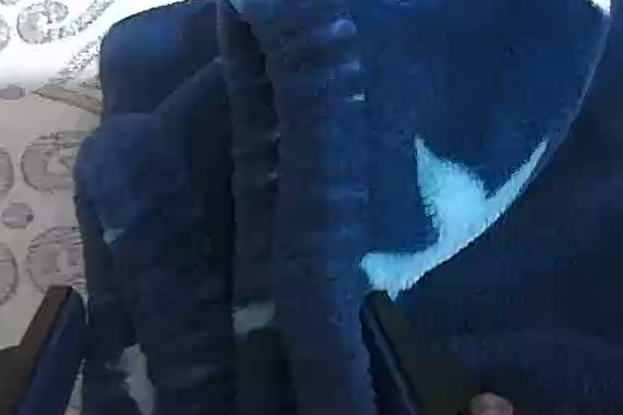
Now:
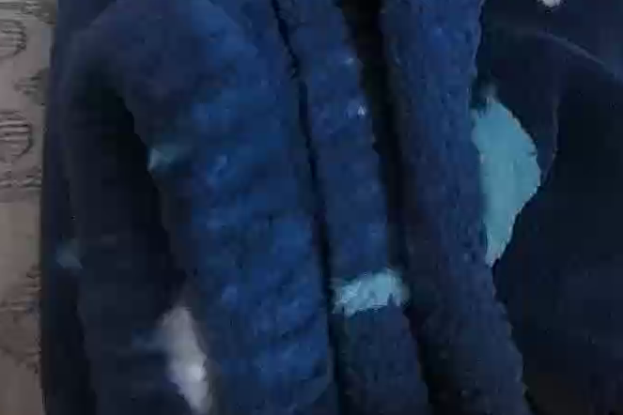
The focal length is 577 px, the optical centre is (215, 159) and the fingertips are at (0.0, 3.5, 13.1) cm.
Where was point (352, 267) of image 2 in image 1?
[244, 298]
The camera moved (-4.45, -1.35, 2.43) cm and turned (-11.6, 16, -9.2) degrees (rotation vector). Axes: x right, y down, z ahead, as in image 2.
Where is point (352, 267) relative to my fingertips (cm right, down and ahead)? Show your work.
Same point in image 1: (244, 298)
Lens distortion: small
Corrected for the turn = (244, 298) rotated by (11.6, -16, 9.2) degrees = (69, 170)
Parallax in x = 69 - 352 = -283 px
Pixels from centre = 69 - 215 = -146 px
Depth = (focal length · move right - pixels from centre · move ahead) / parallax = (577 · (-4.45) - (-146) · 2.43) / (-283) = (-2567.65 - (-354.78)) / (-283) = -2212.87 / (-283) = 7.8 cm
Right of the camera = (x - centre x) · depth / focal length = (352 - 215) · 7.8 / 577 = 1.9 cm
Down from the camera = (y - centre y) · depth / focal length = (267 - 159) · 7.8 / 577 = 1.5 cm
Offset = (right, down, depth) - fingertips = (1.9, 1.5, 7.8) - (0.0, 3.5, 13.1) = (1.9, -2.0, -5.3) cm
Between the fingers? no
